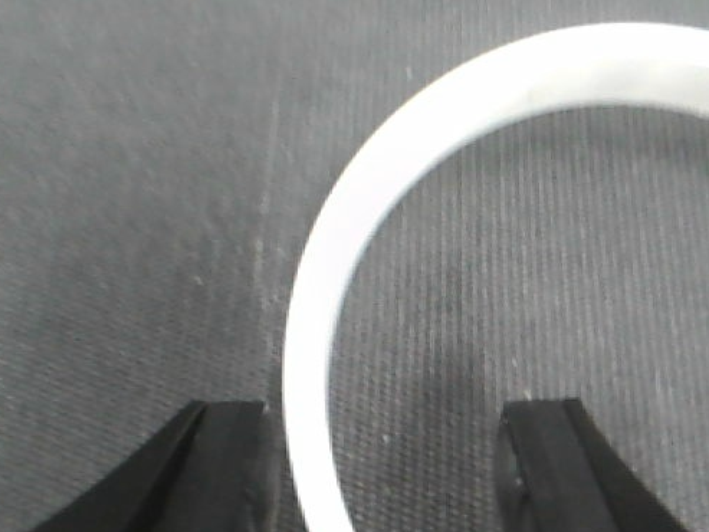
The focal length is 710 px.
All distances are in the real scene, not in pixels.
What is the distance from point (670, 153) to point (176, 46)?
0.133 metres

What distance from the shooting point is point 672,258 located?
17.4 centimetres

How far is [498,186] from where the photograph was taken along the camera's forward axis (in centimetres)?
17.9

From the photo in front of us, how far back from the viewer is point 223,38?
19.1 centimetres

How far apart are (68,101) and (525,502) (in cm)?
15.1

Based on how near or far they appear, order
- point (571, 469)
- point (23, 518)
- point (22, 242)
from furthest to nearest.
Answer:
point (22, 242)
point (23, 518)
point (571, 469)

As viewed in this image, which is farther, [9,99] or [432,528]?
[9,99]

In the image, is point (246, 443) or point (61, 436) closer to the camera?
point (246, 443)

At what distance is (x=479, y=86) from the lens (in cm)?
16.2

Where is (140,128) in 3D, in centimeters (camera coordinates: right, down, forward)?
(-5.4, -3.5, 18.1)

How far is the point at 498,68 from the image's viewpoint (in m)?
0.163

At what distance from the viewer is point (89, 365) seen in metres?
0.162

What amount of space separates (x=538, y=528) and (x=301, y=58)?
0.469 feet

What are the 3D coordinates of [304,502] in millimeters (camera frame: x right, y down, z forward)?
(-9, 44, 135)

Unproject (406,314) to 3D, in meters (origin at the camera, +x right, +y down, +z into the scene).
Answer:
(0.012, 0.011, 0.167)

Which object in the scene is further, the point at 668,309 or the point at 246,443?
the point at 668,309

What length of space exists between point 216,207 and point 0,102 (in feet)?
0.203

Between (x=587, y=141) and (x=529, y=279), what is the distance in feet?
0.139

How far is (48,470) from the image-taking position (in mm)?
154

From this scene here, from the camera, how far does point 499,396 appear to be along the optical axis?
0.161 meters

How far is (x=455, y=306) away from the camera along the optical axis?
16.8 cm

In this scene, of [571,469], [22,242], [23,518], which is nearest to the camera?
[571,469]

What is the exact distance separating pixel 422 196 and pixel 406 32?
0.050 metres
